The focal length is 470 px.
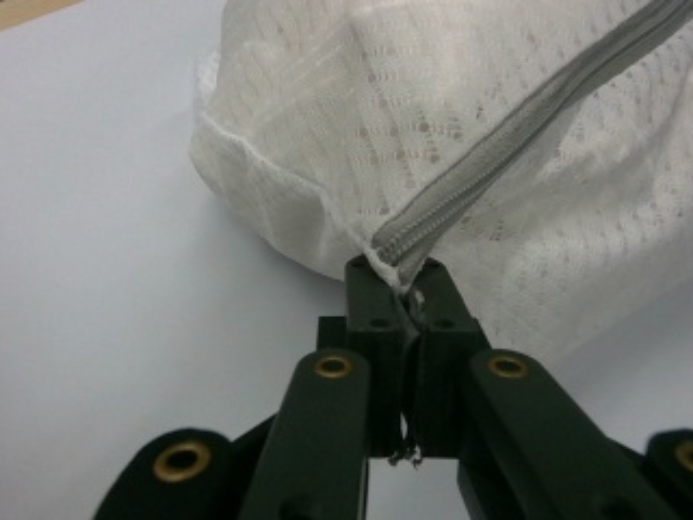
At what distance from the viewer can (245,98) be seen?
0.543 ft

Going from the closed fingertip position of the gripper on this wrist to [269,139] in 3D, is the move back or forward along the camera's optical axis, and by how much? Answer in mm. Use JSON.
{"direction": "forward", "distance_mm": 39}

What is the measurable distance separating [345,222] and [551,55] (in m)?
0.063

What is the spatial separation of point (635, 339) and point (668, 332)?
0.050 feet

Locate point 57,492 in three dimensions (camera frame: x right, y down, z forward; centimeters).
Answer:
(-9.4, 7.6, 15.3)

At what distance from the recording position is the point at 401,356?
0.082 m

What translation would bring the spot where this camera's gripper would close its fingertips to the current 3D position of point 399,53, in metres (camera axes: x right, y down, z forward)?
(0.004, -0.065, 0.018)

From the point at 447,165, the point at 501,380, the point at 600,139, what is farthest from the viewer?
the point at 600,139

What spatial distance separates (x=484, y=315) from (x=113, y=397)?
5.31 inches

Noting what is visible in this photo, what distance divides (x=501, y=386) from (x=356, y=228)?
0.060m

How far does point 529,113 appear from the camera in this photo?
10.3 centimetres

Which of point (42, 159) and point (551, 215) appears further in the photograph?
point (42, 159)

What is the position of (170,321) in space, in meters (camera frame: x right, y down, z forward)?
(-0.072, 0.025, 0.192)

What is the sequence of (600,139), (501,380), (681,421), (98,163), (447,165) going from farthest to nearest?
(98,163) → (681,421) → (600,139) → (447,165) → (501,380)

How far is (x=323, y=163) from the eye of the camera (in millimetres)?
134

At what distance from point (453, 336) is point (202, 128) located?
14.0cm

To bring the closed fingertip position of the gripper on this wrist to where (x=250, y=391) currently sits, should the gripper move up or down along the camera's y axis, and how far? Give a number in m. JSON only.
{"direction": "down", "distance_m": 0.041}

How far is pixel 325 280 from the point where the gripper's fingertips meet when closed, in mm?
94

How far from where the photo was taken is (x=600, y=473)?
51 mm

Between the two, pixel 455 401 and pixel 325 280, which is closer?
pixel 455 401

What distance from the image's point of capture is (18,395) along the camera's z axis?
0.172 m

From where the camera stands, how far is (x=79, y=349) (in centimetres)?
18.4

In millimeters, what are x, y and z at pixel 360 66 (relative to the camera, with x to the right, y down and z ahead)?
(4, -56, 136)

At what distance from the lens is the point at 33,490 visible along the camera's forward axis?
15.4 cm

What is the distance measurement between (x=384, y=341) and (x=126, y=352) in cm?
14.0

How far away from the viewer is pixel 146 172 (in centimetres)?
24.2

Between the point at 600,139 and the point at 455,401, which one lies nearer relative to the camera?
the point at 455,401
